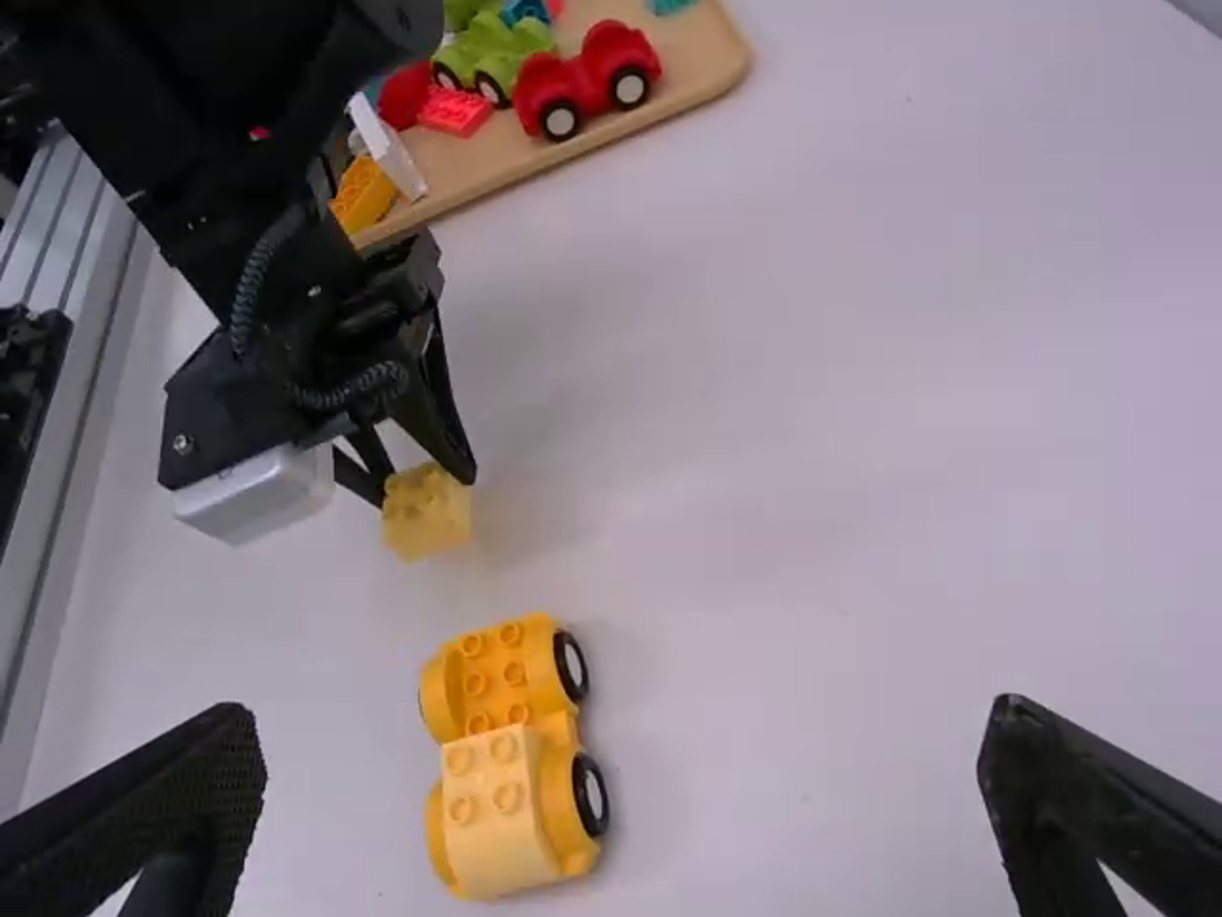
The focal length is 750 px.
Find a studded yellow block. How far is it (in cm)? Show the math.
Position in the image: (426, 507)
Edge pixels: (385, 523), (470, 495)
Size in pixels = sqrt((470 - 385)^2 + (523 - 495)^2) = 89 px
Physical size: about 3.8 cm
Distance from the camera = focal length * physical size / size in pixels = 750 * 3.8 / 89 = 32.0 cm
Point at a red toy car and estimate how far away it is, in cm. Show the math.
Position in the image: (617, 67)
Edge pixels: (518, 113), (652, 48)
Size in pixels = sqrt((652 - 518)^2 + (113 - 48)^2) = 149 px
Physical size: about 9.2 cm
Distance from the camera = focal length * physical size / size in pixels = 750 * 9.2 / 149 = 46.3 cm
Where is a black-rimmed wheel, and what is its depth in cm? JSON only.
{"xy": [592, 797], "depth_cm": 26.1}
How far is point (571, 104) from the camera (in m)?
0.466
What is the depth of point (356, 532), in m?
0.375
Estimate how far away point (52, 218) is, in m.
0.594
